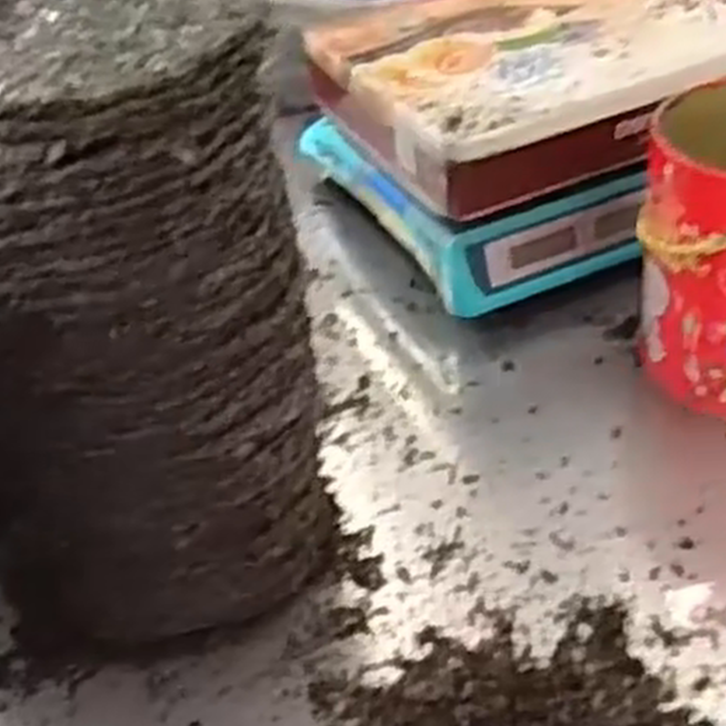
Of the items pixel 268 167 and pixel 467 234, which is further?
pixel 467 234

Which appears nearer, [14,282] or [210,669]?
[14,282]

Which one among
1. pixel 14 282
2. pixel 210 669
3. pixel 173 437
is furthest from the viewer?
pixel 210 669

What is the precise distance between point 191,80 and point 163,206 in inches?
2.21

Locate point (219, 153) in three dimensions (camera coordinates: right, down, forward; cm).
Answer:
(-6.6, -9.6, 50.7)

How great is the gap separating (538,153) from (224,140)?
0.36 meters

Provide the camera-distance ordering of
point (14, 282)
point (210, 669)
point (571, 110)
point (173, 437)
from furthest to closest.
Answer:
point (571, 110)
point (210, 669)
point (173, 437)
point (14, 282)

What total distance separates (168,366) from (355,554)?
0.731 feet

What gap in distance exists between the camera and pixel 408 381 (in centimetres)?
83.4

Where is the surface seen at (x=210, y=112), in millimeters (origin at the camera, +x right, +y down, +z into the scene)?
(-68, -112, 497)

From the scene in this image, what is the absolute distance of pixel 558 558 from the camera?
0.68 m

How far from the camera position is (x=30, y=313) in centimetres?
50.7

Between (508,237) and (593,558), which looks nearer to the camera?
(593,558)

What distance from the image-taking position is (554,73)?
2.745 feet

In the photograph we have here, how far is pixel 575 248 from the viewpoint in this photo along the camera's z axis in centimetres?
87.6

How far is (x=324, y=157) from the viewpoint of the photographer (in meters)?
1.01

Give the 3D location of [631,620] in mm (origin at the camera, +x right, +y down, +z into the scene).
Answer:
(155, 148, 632)

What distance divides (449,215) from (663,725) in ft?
1.27

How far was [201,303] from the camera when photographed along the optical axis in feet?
1.72

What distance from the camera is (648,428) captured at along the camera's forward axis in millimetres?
757

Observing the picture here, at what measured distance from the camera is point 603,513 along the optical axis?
0.70 metres

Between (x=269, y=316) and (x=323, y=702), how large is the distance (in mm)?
218

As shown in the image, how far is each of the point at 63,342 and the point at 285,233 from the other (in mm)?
125
